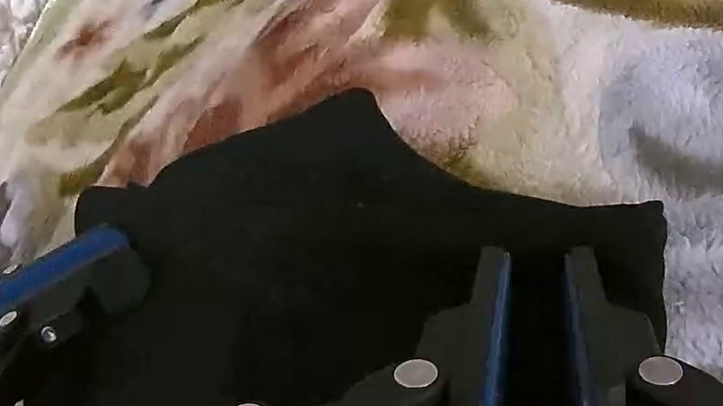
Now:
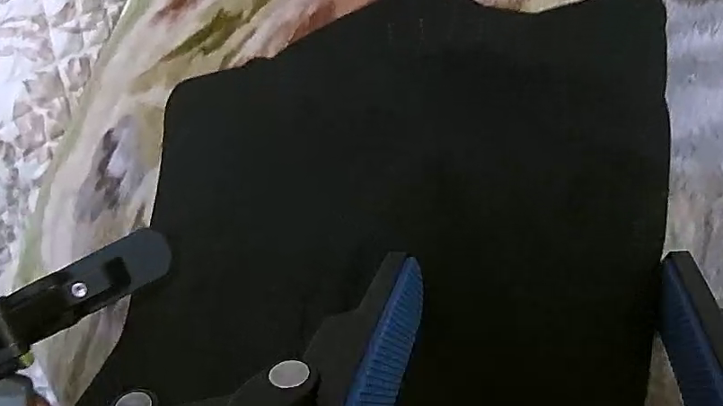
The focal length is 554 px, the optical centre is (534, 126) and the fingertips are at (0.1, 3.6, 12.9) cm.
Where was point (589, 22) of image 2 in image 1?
[568, 235]
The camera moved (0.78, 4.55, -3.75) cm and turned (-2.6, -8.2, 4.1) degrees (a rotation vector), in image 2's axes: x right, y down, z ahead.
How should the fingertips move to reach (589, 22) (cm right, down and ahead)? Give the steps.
In image 1: (568, 235)
Lens distortion: small
With the camera's turn undone = (568, 235) rotated by (2.6, 8.2, -4.1) degrees = (655, 205)
Parallax in y = 205 - 22 = 183 px
Pixels from centre = 205 - 126 = 79 px
Depth = (focal length · move down - pixels from centre · move ahead) / parallax = (554 · 4.55 - 79 · (-3.75)) / 183 = (2520.7 - (-296.25)) / 183 = 2816.95 / 183 = 15.4 cm
Right of the camera = (x - centre x) · depth / focal length = (589 - 534) · 15.4 / 554 = 1.5 cm
Down from the camera = (y - centre y) · depth / focal length = (22 - 126) · 15.4 / 554 = -2.9 cm
From the fingertips = (right, down, depth) - fingertips = (1.5, -2.9, 15.4) - (0.1, 3.6, 12.9) = (1.4, -6.5, 2.5) cm
Between the fingers? no
